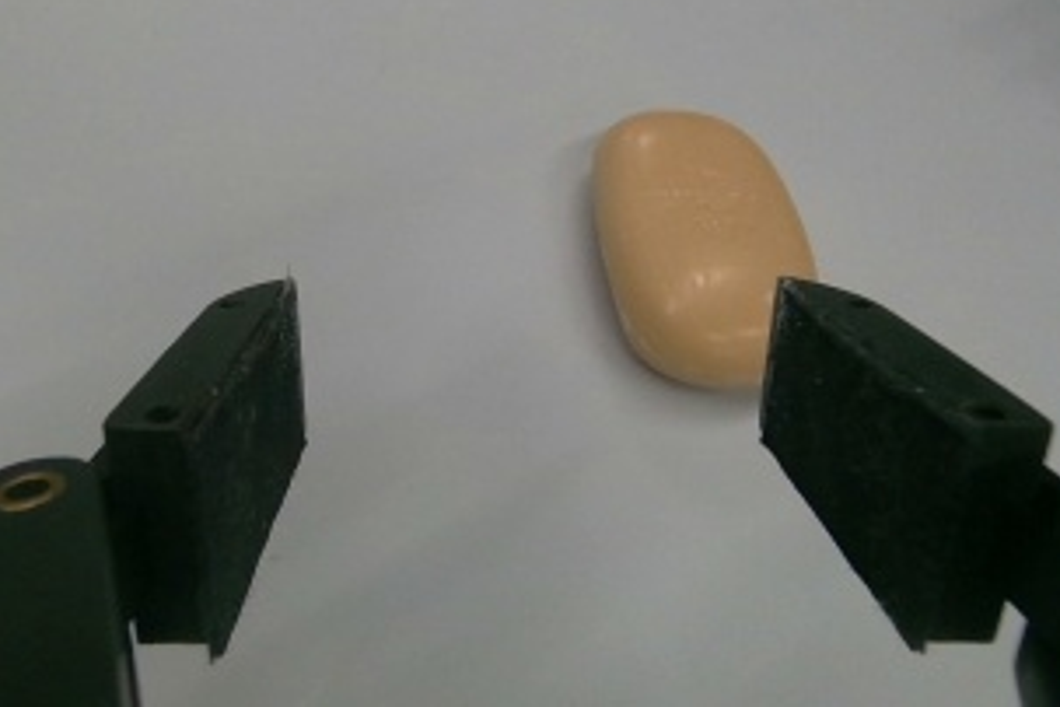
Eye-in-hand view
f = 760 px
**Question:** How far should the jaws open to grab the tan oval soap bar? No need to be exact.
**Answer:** 2 inches

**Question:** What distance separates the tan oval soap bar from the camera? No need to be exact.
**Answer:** 8 inches

